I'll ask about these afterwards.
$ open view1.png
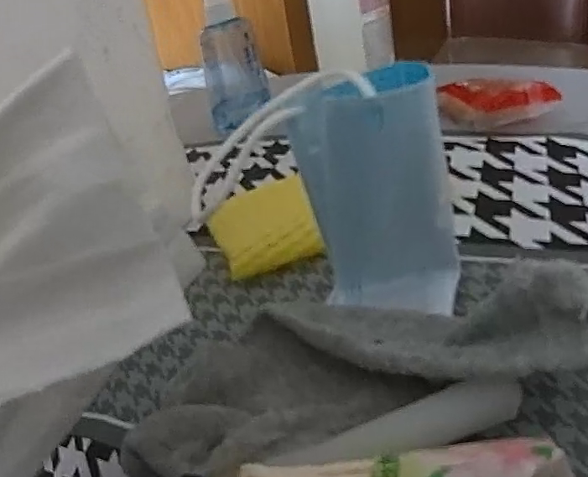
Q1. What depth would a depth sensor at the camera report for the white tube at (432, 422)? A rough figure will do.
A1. Approximately 5 inches.

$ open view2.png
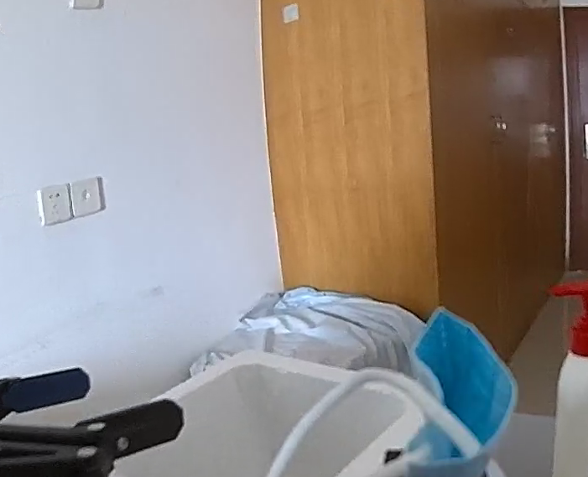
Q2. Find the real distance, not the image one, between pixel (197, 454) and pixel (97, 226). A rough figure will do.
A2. Approximately 41 inches.

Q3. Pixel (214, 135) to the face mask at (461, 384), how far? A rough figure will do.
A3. Approximately 60 inches.

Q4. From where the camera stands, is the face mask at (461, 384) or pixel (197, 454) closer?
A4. The face mask at (461, 384).

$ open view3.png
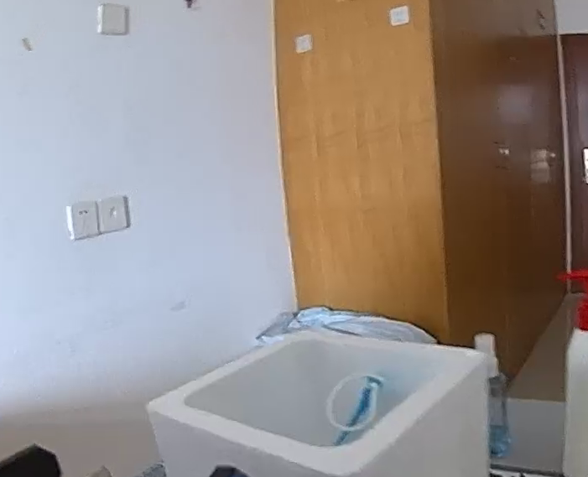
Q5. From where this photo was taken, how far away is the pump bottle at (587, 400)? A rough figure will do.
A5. Approximately 15 inches.

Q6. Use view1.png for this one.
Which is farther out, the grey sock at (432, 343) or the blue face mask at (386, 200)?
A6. The blue face mask.

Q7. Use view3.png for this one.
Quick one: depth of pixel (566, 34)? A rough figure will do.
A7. Approximately 129 inches.

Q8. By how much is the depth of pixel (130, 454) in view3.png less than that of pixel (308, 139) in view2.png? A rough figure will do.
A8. 14 inches.

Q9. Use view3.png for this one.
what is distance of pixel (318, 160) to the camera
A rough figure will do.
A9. Approximately 68 inches.

